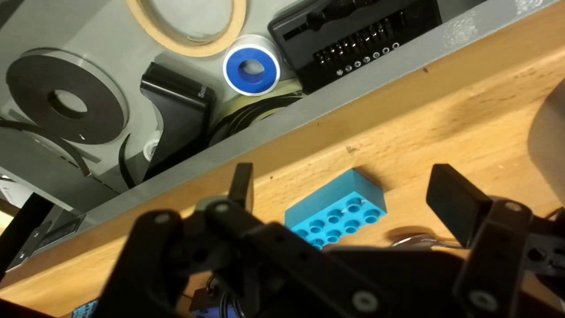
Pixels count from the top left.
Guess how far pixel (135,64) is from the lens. Looks like 362 millimeters.
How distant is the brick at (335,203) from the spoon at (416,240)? Around 118 millimeters.
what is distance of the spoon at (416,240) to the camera It's 297 millimeters away.
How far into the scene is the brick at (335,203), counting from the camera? Around 228 millimeters.
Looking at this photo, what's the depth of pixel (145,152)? Maybe 411 millimeters.
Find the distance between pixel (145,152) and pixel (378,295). Just about 395 millimeters.
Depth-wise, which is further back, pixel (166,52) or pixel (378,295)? Pixel (166,52) is deeper.
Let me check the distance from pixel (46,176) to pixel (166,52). Straight line: 262 millimeters.
